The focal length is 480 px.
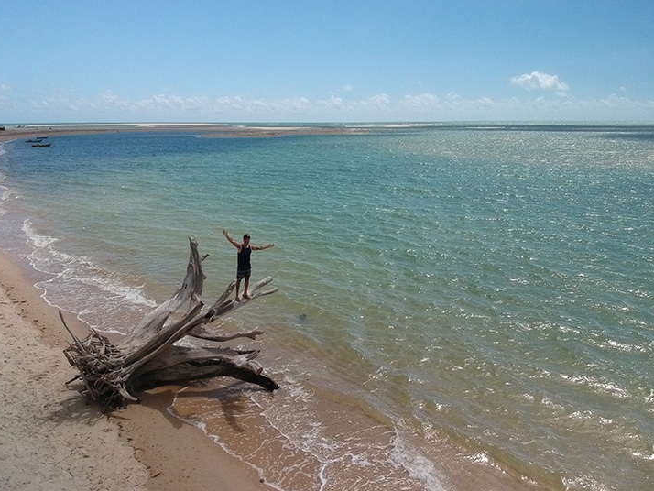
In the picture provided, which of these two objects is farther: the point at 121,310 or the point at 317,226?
the point at 317,226

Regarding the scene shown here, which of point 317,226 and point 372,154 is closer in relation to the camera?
point 317,226

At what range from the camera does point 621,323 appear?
13.0 metres

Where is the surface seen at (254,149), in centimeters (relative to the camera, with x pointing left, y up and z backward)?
(1103, 1449, -7202)

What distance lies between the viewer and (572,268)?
17.1 metres

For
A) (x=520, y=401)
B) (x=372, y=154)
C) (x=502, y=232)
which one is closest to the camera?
(x=520, y=401)

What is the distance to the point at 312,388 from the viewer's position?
10.4m

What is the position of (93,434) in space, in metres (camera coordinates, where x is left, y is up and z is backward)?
(4.17, -3.38, -8.50)

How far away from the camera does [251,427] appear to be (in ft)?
29.9

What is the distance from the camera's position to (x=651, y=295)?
48.1ft

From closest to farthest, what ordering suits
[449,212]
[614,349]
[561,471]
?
[561,471] → [614,349] → [449,212]

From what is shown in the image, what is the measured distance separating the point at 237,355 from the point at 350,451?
130 inches

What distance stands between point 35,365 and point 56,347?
102 centimetres

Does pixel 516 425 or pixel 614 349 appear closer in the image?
pixel 516 425

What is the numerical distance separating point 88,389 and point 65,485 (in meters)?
2.37

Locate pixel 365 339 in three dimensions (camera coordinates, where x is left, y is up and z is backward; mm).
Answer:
(-991, -2452, -12434)

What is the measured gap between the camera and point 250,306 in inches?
574

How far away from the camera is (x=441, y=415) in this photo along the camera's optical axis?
9.50 metres

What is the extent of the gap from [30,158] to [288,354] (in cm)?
5959

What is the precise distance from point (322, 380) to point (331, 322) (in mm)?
2734

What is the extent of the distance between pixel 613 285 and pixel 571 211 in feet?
41.4

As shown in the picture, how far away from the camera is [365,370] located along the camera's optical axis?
11089 millimetres

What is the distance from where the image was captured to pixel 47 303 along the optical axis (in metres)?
14.3
